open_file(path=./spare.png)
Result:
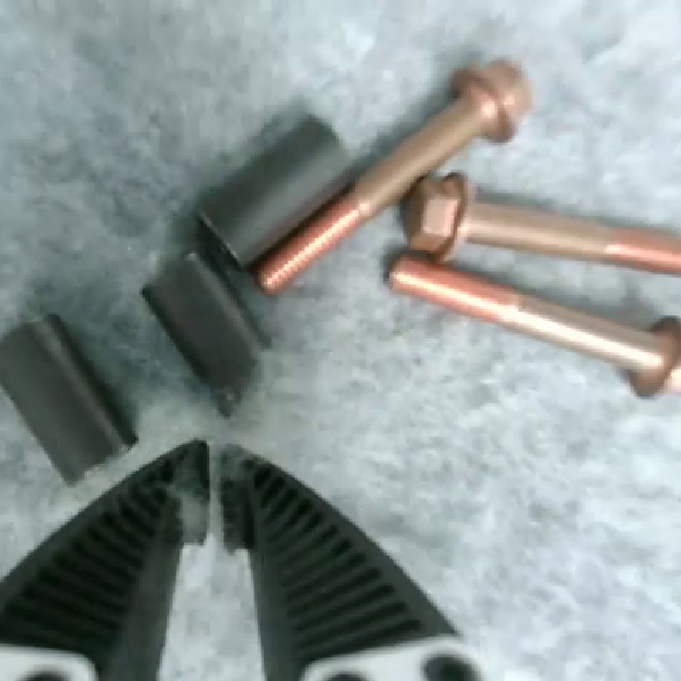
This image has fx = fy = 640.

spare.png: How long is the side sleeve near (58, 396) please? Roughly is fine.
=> 3 centimeters
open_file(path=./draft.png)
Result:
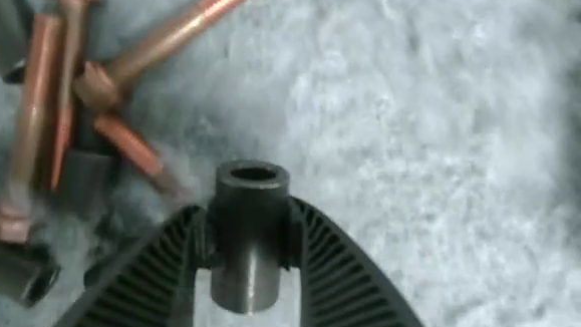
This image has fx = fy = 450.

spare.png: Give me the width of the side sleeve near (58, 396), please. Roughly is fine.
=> 2 centimeters
